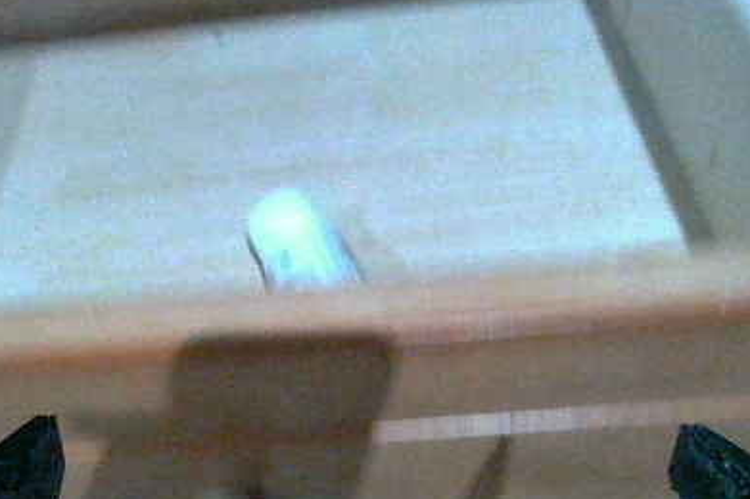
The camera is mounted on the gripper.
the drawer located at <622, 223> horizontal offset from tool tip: right 12.6 centimeters
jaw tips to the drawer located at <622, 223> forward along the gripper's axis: 20.8 centimeters
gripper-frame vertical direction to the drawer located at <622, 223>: down
